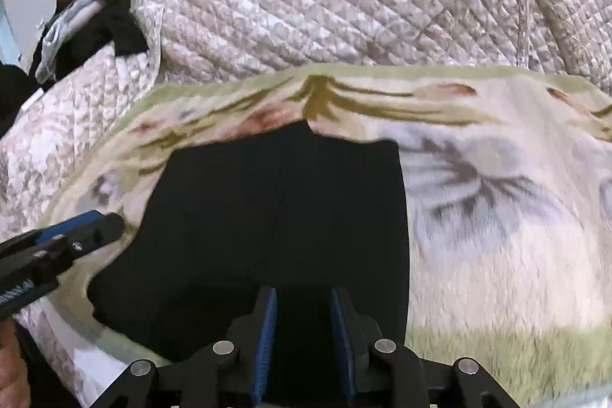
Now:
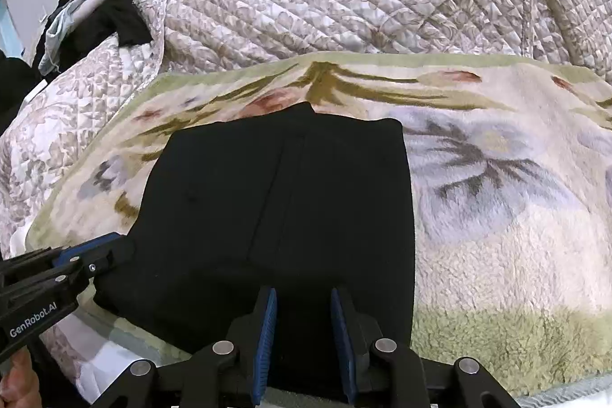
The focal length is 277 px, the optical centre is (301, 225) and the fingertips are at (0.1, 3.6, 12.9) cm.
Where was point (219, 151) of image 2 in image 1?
[215, 174]
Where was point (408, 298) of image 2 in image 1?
[401, 316]
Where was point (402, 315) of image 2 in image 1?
[396, 330]
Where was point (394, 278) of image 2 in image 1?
[388, 293]
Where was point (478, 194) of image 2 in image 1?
[472, 213]
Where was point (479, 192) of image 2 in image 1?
[473, 211]
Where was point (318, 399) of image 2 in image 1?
out of view
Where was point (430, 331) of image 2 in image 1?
[424, 349]
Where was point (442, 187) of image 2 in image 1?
[437, 207]
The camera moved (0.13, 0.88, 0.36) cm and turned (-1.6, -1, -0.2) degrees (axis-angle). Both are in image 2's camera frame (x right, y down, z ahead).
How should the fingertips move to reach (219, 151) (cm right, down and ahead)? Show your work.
Same point in image 1: (215, 174)
Lens distortion: too large to triangulate
Depth ≈ 19.8 cm
Right of the camera ≈ -6.2 cm
Down from the camera ≈ -5.6 cm
Offset = (right, down, depth) − fingertips = (-6.2, -5.6, 19.8) − (0.1, 3.6, 12.9) = (-6.3, -9.2, 6.9) cm
Would closing now pinch that exact spot? no
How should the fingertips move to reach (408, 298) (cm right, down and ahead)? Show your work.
Same point in image 1: (401, 316)
Lens distortion: too large to triangulate
Depth ≈ 11.8 cm
Right of the camera ≈ 4.9 cm
Down from the camera ≈ 3.4 cm
Offset = (right, down, depth) − fingertips = (4.9, 3.4, 11.8) − (0.1, 3.6, 12.9) = (4.8, -0.2, -1.1) cm
Would closing now pinch that exact spot? maybe
